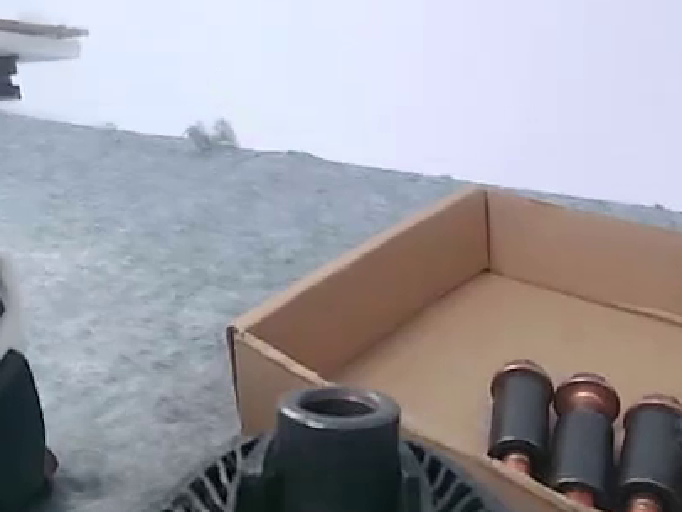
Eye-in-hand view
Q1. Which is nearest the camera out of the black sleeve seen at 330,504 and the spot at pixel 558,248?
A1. black sleeve seen at 330,504

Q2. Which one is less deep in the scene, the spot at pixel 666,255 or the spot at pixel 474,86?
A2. spot at pixel 666,255

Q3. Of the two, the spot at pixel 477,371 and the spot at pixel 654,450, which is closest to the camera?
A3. spot at pixel 654,450

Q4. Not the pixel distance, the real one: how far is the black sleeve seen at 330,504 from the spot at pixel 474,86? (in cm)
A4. 38.2

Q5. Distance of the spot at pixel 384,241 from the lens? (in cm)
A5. 28.3

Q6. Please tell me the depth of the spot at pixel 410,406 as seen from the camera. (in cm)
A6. 26.0

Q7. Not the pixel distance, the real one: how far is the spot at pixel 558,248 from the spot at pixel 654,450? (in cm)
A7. 12.5

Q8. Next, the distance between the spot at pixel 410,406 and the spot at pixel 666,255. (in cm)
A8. 12.2

